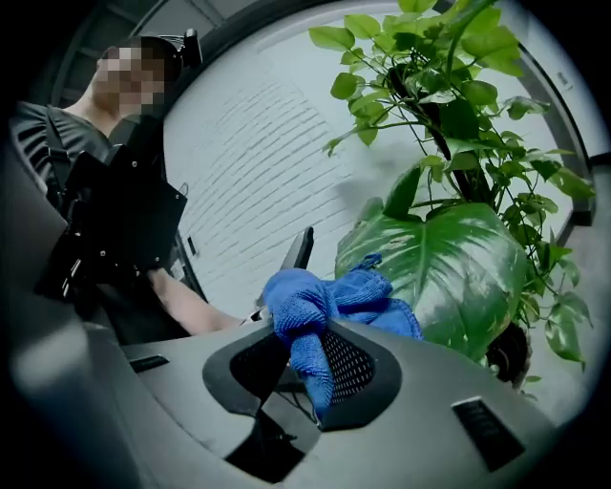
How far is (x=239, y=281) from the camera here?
3.084 ft

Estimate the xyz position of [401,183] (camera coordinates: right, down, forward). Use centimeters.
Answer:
(14.9, -9.5, 19.2)

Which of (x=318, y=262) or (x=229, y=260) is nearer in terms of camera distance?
(x=318, y=262)

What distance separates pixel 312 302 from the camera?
0.091m

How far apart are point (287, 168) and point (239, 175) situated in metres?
0.340

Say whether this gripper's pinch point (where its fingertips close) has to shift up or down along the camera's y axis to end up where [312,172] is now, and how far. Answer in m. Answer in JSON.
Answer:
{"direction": "up", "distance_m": 0.427}

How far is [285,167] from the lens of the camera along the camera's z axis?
2.416ft

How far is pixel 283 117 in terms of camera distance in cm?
69.6

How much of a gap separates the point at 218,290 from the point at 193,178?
37.45 inches

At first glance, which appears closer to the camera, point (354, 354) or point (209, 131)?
point (354, 354)

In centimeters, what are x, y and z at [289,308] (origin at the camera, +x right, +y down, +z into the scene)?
(-1.0, 3.9, 8.4)

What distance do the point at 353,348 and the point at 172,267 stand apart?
2339 millimetres

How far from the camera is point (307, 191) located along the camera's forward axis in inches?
28.50

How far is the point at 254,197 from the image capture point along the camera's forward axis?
815mm

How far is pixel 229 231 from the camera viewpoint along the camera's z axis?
90.3cm

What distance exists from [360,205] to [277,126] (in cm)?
67.6

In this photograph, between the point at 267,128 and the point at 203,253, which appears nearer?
the point at 267,128

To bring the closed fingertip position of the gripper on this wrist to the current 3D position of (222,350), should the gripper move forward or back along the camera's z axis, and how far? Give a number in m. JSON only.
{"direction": "back", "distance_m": 0.054}

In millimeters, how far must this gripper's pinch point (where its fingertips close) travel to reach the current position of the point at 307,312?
30

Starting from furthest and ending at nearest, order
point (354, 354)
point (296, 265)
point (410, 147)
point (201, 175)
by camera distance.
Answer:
point (201, 175) → point (410, 147) → point (296, 265) → point (354, 354)

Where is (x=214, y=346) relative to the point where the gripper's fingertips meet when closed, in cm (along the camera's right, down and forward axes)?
(-3.7, -0.4, -5.2)

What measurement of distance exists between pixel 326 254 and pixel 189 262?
1.214 meters

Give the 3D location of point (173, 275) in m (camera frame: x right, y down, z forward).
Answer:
(-1.812, 0.422, 1.542)

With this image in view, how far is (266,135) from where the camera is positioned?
73.8 centimetres

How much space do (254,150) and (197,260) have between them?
97.7 cm

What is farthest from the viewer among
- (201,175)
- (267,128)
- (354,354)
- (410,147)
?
(201,175)

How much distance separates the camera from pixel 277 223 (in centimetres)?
79.6
